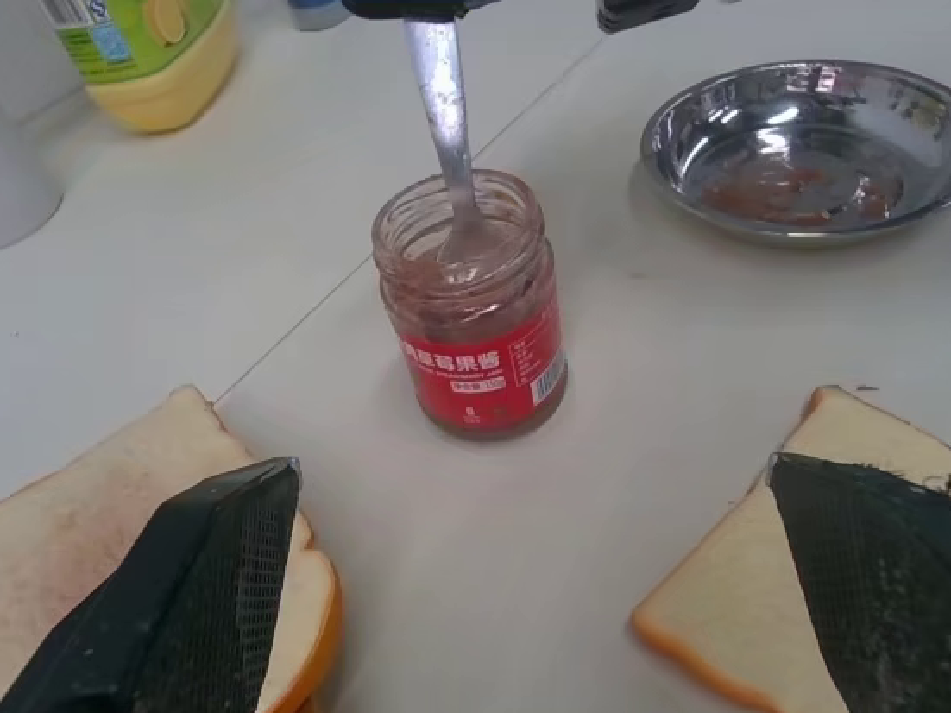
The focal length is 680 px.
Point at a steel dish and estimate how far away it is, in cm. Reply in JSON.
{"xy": [948, 182], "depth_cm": 27.4}
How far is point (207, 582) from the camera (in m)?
0.07
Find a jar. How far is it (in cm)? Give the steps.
Location: (472, 311)
Opposite edges: (392, 322), (556, 288)
Size in the image = sqrt((556 - 392)^2 + (322 - 288)^2) = 167 px
Physical size ≈ 5.3 cm
Depth = focal length * physical size / size in the image = 680 * 5.3 / 167 = 21.6 cm
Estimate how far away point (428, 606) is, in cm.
21.6
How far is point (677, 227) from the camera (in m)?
0.31
